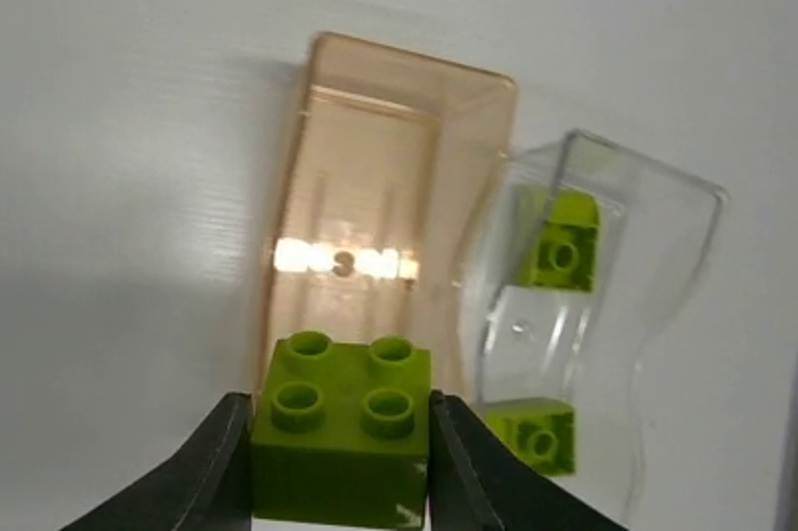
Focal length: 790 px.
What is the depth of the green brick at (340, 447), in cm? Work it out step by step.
True size ≈ 3.5 cm
Edges: (335, 523), (347, 344)
Size in pixels = √((347 - 335)² + (523 - 344)²) = 179 px
Depth = focal length × true size / size in pixels = 790 × 3.5 / 179 = 15.4 cm
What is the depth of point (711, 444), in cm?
40.8
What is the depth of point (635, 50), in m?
0.38
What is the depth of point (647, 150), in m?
0.39
